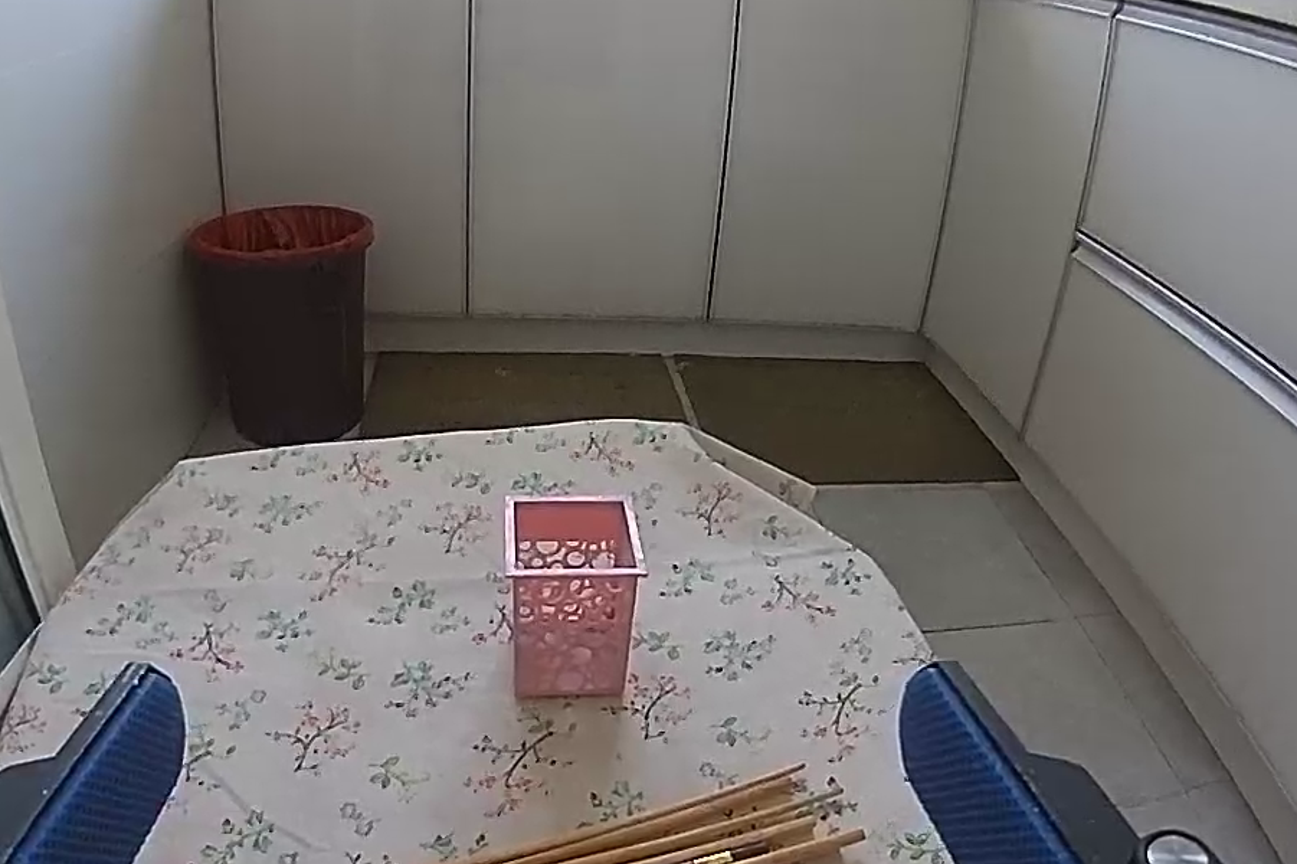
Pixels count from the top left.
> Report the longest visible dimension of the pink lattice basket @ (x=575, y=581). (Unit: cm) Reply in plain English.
It's 12.0 centimetres long.
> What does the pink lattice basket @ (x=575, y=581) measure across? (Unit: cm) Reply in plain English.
Approximately 6.9 centimetres.
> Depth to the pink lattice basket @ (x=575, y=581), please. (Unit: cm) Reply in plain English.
The camera is 48.1 centimetres from the pink lattice basket @ (x=575, y=581).
